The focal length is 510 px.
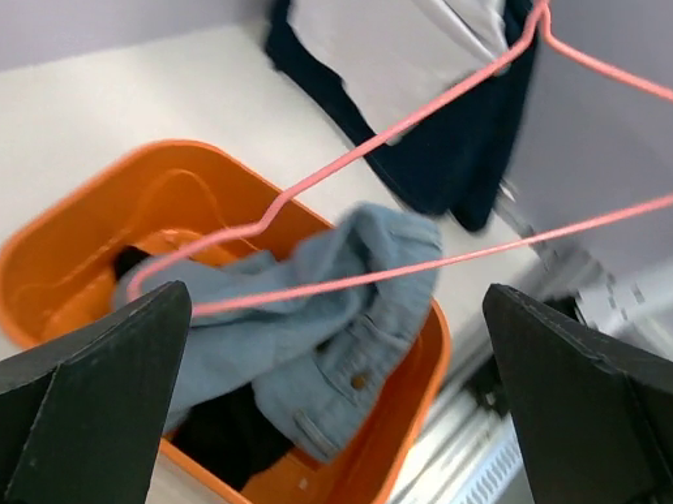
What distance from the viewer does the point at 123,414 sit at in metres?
0.107

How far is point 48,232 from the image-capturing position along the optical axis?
1.514 ft

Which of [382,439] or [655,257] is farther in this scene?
[655,257]

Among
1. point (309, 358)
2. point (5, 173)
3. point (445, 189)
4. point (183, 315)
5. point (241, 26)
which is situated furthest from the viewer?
point (241, 26)

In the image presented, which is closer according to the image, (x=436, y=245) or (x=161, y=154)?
(x=436, y=245)

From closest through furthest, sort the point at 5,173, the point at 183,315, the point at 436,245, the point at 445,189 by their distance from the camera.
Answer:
the point at 183,315
the point at 436,245
the point at 5,173
the point at 445,189

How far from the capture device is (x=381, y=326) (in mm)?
477

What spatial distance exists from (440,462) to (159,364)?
56.5 cm

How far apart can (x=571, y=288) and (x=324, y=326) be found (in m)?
0.559

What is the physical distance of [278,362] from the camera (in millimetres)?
480

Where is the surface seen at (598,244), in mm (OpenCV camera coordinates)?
(468, -14, 894)

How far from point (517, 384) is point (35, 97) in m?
0.814

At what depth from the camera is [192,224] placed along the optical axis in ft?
2.109

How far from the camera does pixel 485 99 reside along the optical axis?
2.192 feet

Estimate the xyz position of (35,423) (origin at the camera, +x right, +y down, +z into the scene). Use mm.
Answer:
(-45, 26, 77)

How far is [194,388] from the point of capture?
0.465 metres

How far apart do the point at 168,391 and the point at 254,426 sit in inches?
15.98

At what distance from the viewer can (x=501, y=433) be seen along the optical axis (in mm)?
663

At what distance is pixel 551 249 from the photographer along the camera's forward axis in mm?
916

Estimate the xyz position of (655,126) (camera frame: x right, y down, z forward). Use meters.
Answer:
(0.469, -0.184, 0.724)

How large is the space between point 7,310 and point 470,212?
648mm

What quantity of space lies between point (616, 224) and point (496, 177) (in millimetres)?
254
